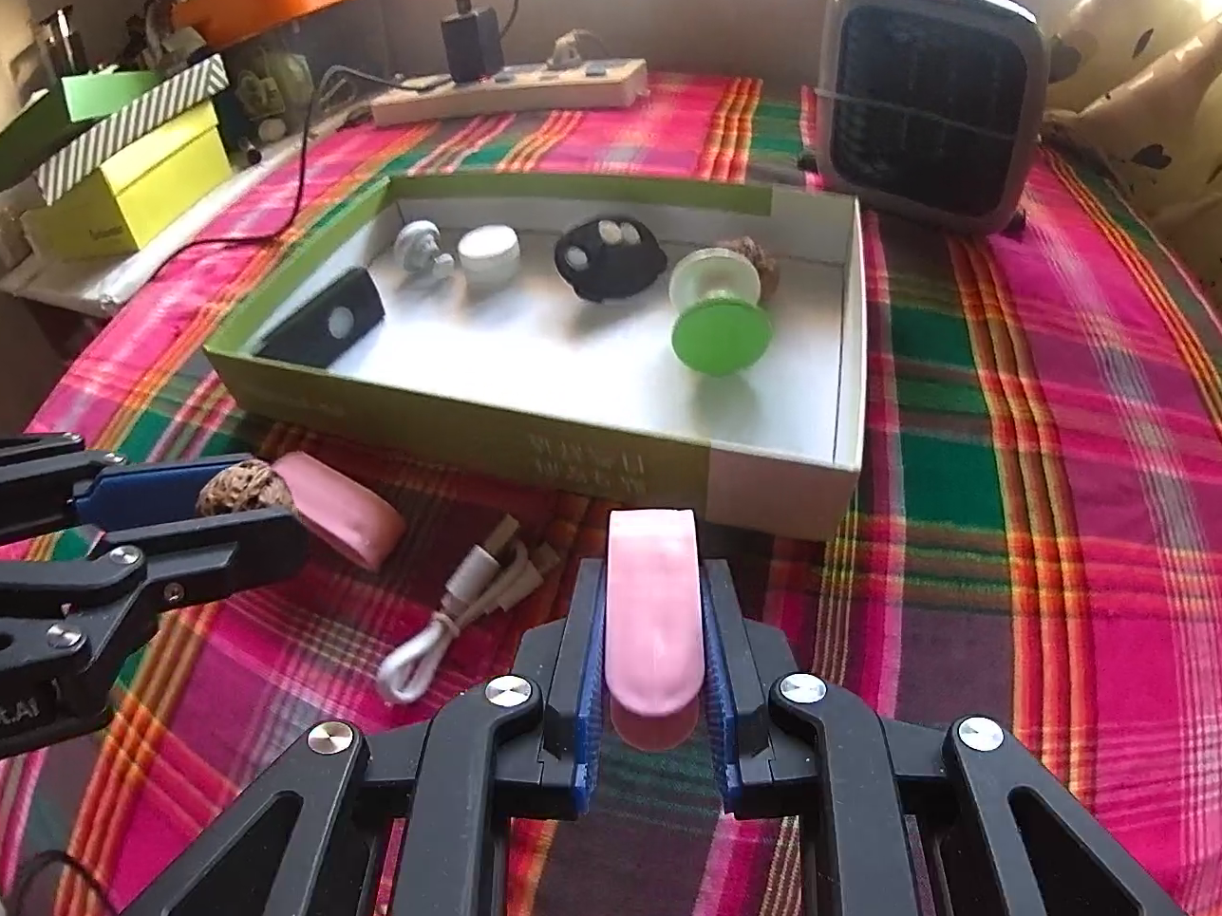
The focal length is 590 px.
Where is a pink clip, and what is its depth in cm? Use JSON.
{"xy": [652, 623], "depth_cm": 10.0}
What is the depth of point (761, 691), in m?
0.079
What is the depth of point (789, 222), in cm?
24.0
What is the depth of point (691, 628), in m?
0.100
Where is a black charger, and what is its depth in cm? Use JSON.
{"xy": [473, 40], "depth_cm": 41.2}
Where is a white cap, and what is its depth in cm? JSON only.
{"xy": [489, 250], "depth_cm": 24.1}
